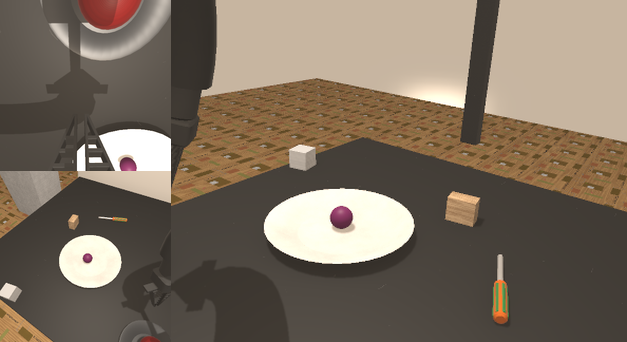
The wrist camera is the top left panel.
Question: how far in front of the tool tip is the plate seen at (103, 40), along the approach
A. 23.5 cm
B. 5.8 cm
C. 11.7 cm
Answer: C

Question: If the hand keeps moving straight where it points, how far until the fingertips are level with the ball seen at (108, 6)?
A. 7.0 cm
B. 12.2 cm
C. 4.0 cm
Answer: A

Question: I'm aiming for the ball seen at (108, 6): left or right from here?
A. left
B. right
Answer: B

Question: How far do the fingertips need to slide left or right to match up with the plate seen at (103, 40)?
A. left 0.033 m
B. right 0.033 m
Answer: B

